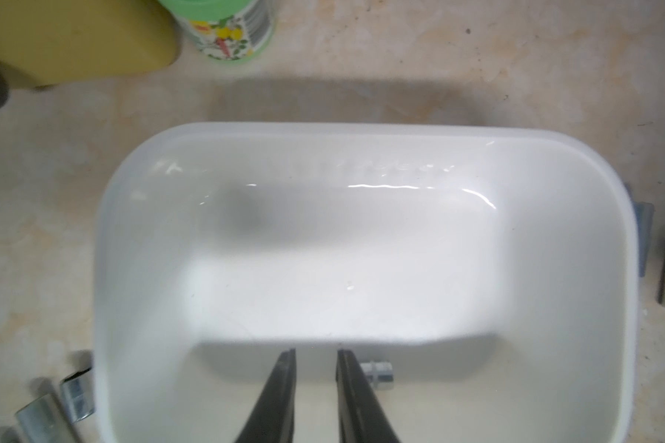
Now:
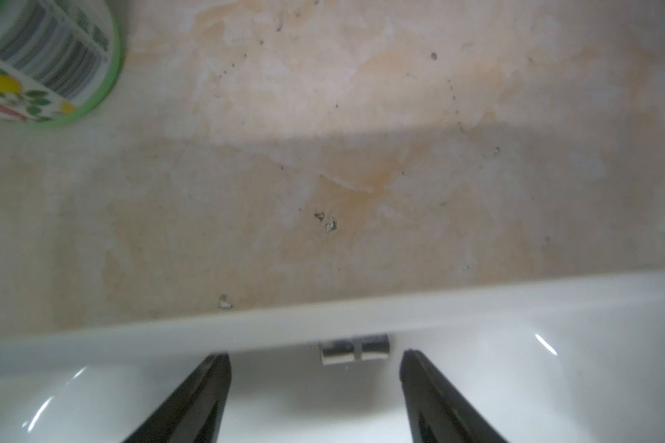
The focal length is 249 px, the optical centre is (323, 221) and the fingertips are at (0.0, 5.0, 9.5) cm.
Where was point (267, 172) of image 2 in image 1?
[355, 100]
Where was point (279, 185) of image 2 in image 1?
[362, 109]
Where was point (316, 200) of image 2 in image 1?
[383, 120]
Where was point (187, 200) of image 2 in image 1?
[307, 114]
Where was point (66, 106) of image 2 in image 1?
[249, 51]
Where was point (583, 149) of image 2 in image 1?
[569, 100]
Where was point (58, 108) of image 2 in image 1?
[246, 52]
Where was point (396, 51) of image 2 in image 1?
[442, 27]
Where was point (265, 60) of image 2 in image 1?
[358, 30]
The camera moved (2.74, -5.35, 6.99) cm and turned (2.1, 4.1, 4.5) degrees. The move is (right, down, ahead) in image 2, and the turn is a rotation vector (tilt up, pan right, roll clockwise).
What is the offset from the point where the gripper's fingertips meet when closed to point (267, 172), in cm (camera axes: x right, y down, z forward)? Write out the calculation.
Match in image 1: (355, 100)
Lens distortion: small, but non-square pixels can throw off triangulation
Depth: about 10.7 cm
Right of the camera = (x - centre x) * depth / focal length = (267 - 323) * 10.7 / 249 = -2.4 cm
Down from the camera = (y - centre y) * depth / focal length = (172 - 221) * 10.7 / 249 = -2.1 cm
Offset = (right, down, depth) - fingertips = (-2.4, -2.1, 10.7) - (0.0, 5.0, 9.5) = (-2.4, -7.1, 1.2) cm
Between the fingers? no
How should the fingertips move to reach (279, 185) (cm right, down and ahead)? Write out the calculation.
Match in image 1: (362, 109)
Lens distortion: small, but non-square pixels can throw off triangulation
Depth: about 10.7 cm
Right of the camera = (x - centre x) * depth / focal length = (279 - 323) * 10.7 / 249 = -1.9 cm
Down from the camera = (y - centre y) * depth / focal length = (185 - 221) * 10.7 / 249 = -1.5 cm
Offset = (right, down, depth) - fingertips = (-1.9, -1.5, 10.7) - (0.0, 5.0, 9.5) = (-1.9, -6.5, 1.2) cm
Between the fingers? no
